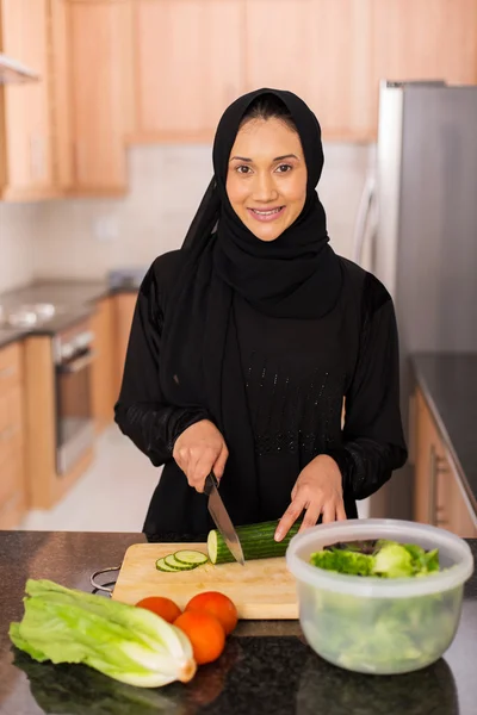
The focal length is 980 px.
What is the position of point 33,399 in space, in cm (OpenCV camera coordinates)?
(-90, 19, 429)

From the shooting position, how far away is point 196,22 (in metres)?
5.42

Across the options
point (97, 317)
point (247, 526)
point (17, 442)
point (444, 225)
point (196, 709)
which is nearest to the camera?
point (196, 709)

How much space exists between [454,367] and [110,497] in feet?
6.98

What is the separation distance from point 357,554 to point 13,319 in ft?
11.2

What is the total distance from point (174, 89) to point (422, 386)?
3215 mm

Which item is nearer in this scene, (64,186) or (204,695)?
(204,695)

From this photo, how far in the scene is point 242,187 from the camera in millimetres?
1535

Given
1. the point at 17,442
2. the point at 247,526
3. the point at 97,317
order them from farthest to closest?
1. the point at 97,317
2. the point at 17,442
3. the point at 247,526

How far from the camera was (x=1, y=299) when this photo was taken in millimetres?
5164

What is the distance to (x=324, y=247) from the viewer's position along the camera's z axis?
67.0 inches

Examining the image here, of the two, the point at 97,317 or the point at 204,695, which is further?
the point at 97,317

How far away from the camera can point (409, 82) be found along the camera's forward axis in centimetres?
321

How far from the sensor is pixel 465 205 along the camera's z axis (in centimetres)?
322

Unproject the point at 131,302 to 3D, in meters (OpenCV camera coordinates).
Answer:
(-0.61, -0.32, 5.62)

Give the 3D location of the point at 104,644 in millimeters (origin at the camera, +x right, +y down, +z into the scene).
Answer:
(-145, 311, 1061)

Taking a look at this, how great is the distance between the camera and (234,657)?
113cm

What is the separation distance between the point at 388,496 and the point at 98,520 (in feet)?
5.10

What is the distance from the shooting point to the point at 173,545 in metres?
1.45

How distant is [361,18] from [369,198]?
6.40 ft

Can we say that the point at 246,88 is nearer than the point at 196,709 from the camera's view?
No

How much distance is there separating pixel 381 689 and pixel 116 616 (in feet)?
0.98

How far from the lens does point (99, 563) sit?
55.7 inches
